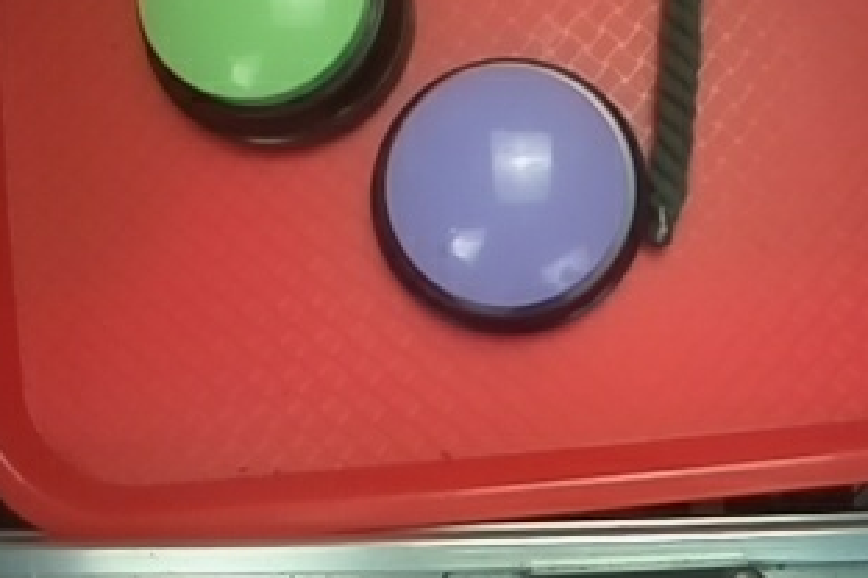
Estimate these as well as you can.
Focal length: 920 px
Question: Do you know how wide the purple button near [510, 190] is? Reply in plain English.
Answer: The width of the purple button near [510, 190] is 7.9 cm.

